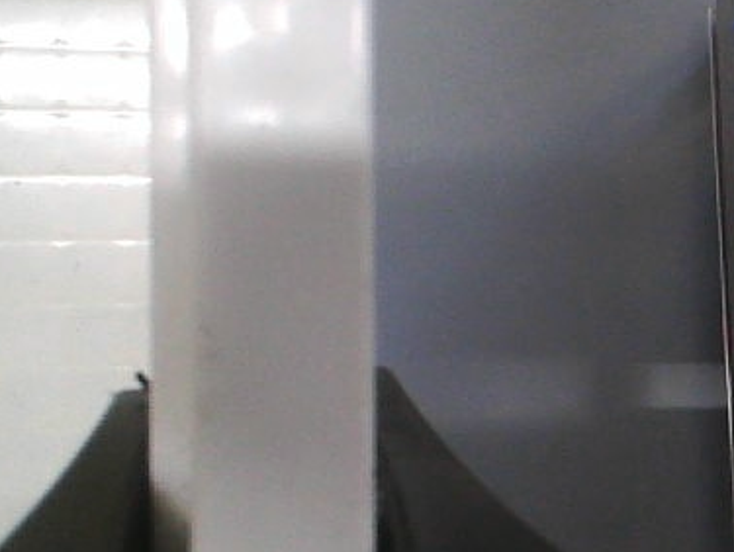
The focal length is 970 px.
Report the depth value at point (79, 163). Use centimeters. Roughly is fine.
29 centimeters.
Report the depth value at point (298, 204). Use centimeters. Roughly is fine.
8 centimeters.
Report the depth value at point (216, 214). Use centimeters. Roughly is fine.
8 centimeters.
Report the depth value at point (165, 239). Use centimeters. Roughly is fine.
9 centimeters.
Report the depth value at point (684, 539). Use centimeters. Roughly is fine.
106 centimeters.
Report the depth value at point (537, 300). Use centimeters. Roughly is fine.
109 centimeters.
